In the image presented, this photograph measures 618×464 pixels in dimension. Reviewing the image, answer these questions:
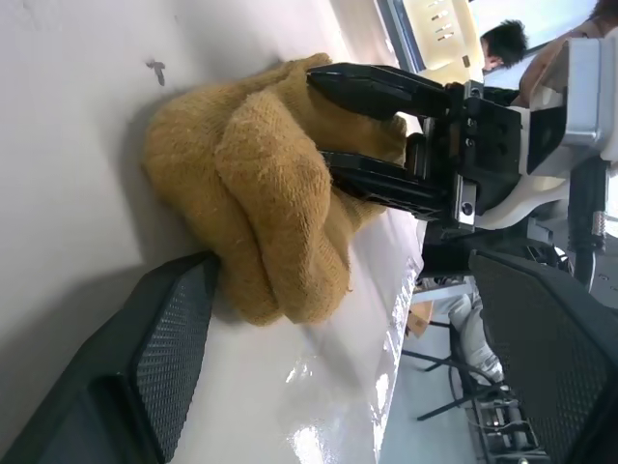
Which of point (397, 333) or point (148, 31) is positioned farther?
point (397, 333)

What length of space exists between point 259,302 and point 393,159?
0.13 meters

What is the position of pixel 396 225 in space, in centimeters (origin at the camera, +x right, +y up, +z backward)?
(6.9, 0.7, -31.9)

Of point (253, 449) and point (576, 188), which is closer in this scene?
point (253, 449)

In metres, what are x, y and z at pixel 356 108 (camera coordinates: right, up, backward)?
(0.022, 0.063, -0.191)

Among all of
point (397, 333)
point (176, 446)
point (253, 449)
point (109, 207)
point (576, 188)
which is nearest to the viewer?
point (176, 446)

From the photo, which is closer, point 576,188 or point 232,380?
point 232,380

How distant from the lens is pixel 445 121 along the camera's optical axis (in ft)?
0.65

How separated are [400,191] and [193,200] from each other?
106 mm

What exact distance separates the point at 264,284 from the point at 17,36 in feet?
0.26

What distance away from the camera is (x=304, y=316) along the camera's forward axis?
0.346ft

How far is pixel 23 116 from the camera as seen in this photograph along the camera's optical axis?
0.08 meters

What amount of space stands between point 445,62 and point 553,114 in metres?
0.39

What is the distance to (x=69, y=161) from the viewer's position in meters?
0.09

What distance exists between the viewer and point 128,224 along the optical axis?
0.306 ft

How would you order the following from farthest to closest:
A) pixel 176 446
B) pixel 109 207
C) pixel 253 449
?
pixel 253 449, pixel 109 207, pixel 176 446

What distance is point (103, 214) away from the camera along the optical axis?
89 millimetres

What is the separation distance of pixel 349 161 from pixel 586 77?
0.291 ft

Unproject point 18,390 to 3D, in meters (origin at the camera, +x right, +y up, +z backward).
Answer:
(-0.053, -0.028, -0.068)

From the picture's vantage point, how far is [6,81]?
0.257 feet

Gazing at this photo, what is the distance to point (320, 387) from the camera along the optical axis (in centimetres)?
15.8

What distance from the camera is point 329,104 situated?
18.6 centimetres

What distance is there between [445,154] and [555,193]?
52mm
